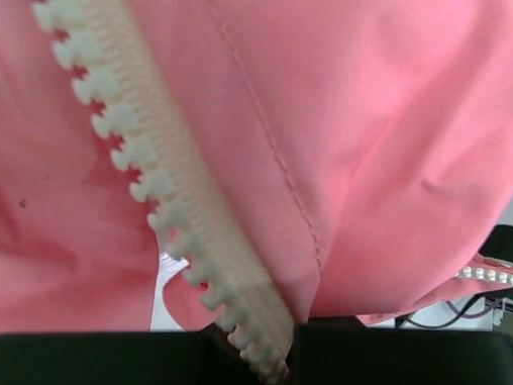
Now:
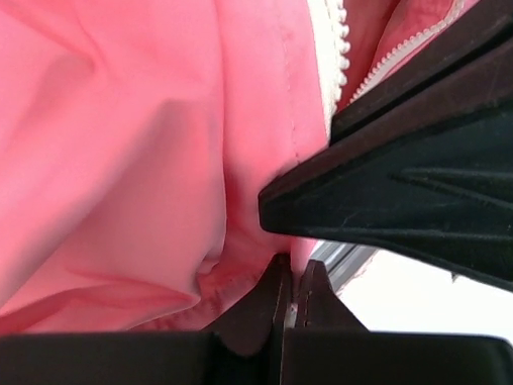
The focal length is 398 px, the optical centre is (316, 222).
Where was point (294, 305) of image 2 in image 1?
on the gripper
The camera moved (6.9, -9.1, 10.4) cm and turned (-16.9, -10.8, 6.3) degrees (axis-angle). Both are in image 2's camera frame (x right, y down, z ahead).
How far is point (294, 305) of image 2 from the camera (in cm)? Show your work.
Match in image 1: it moves with the camera, so can't triangulate
Depth by eye ≈ 10.5 cm
